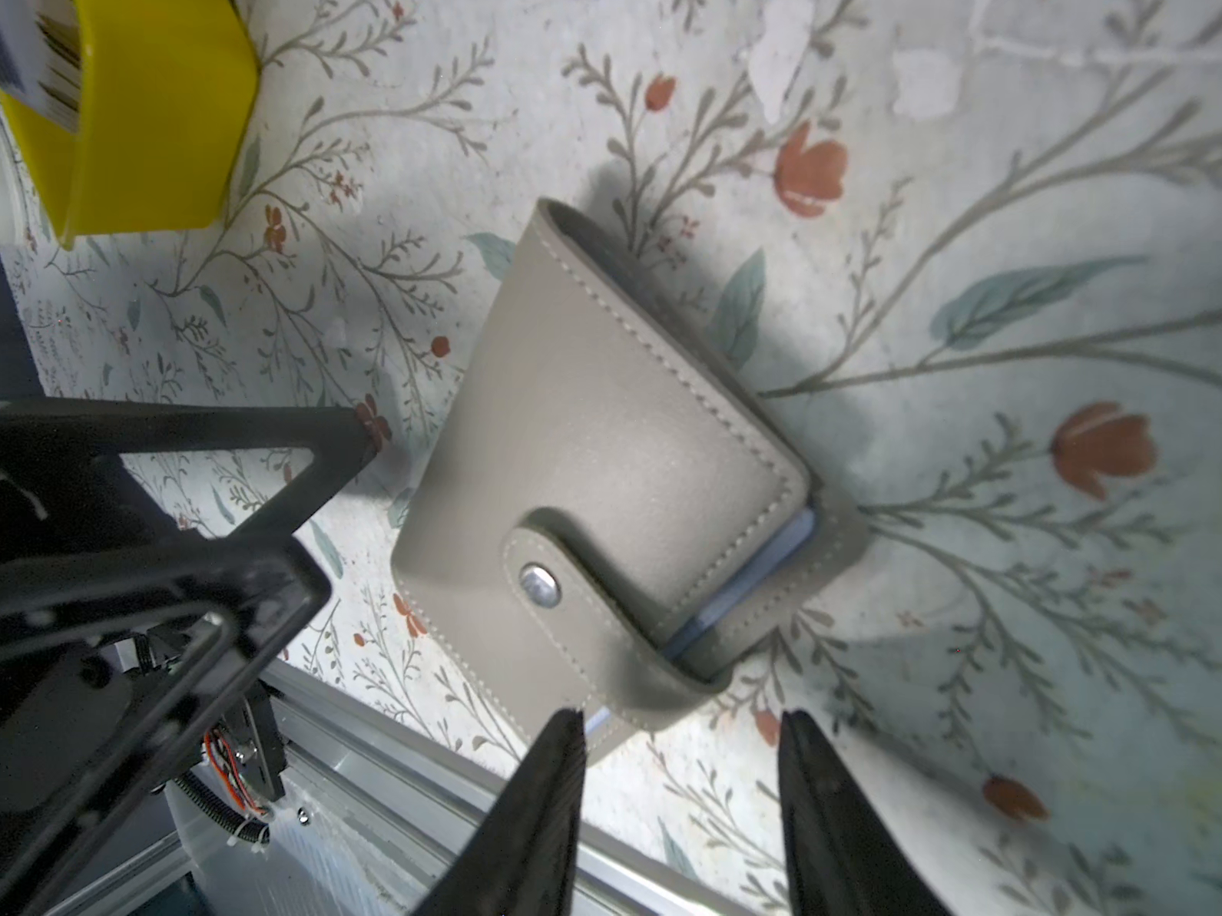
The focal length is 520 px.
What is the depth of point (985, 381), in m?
0.08
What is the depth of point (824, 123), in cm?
8.0
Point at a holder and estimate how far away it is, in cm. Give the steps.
Position in the image: (610, 458)
Endpoints: (465, 370), (732, 672)
Apparent size = √((732 − 465)² + (672 − 370)²) = 403 px
Physical size ≈ 7.9 cm
Depth = focal length × physical size / apparent size = 520 × 7.9 / 403 = 10.2 cm
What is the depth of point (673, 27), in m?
0.09
